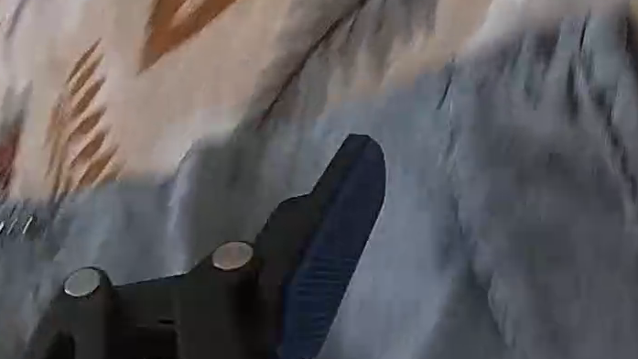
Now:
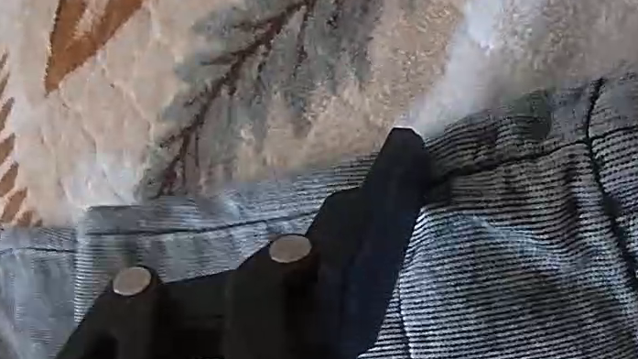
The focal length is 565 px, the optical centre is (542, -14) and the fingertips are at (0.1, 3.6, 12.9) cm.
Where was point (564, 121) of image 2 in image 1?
[565, 47]
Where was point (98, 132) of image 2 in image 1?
[195, 94]
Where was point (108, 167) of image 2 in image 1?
[205, 119]
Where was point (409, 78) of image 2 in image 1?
[463, 27]
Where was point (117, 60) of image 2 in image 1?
[214, 39]
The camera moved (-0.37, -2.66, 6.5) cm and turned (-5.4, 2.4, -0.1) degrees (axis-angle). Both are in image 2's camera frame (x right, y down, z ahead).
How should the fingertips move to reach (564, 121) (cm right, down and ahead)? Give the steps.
In image 1: (565, 47)
Lens distortion: small
Without the rotation = (565, 47) rotated by (5.4, -2.4, 0.1) degrees = (541, -7)
Disparity in y = -7 − 121 = -128 px
Pixels from centre = -7 − (-14) = 7 px
Depth = (focal length × move down − pixels from centre × move ahead) ÷ disparity = (565 × (-2.66) − 7 × 6.5) ÷ (-128) = (-1502.9 − 45.5) ÷ (-128) = -1548.4 ÷ (-128) = 12.1 cm
Right of the camera = (x − centre x) × depth ÷ focal length = (564 − 542) × 12.1 ÷ 565 = 0.5 cm
Down from the camera = (y − centre y) × depth ÷ focal length = (121 − (-14)) × 12.1 ÷ 565 = 2.9 cm
From the fingertips = (right, down, depth) − fingertips = (0.5, 2.9, 12.1) − (0.1, 3.6, 12.9) = (0.4, -0.7, -0.8) cm
Between the fingers? yes
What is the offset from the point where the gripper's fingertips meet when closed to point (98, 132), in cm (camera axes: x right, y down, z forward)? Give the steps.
In image 1: (195, 94)
Lens distortion: too large to triangulate
Estimated depth ≈ 16.8 cm
Right of the camera ≈ -17.7 cm
Down from the camera ≈ 5.8 cm
From the fingertips = (right, down, depth) − fingertips = (-17.7, 5.8, 16.8) − (0.1, 3.6, 12.9) = (-17.8, 2.2, 3.9) cm
Between the fingers? no
